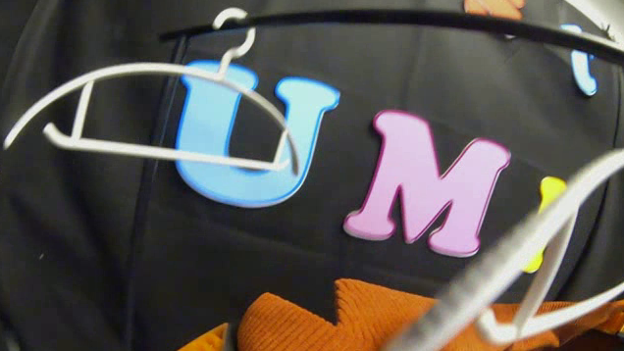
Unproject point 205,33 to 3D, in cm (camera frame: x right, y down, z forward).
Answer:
(-11.6, -19.1, 31.9)

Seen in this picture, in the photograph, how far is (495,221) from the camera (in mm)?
650

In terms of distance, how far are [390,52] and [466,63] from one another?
7.57 inches

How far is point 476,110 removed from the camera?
62.6cm

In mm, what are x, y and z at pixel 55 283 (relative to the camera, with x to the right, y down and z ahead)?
(-684, 347, 597)

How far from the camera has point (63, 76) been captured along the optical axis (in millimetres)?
546

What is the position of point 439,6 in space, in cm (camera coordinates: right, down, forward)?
(33.3, -45.3, 61.4)

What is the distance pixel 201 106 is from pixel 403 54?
1.461 feet

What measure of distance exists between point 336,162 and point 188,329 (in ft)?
1.84

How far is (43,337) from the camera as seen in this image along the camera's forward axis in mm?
591

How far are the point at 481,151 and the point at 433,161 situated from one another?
0.13 meters

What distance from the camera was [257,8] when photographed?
0.59m

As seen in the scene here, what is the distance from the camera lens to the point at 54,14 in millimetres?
514

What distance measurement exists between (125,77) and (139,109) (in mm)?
96

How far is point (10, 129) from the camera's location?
0.51 m

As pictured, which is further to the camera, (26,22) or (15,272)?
(15,272)

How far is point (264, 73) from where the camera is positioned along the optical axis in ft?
1.94

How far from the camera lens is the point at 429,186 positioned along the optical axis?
2.056 feet

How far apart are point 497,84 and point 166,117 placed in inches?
27.80
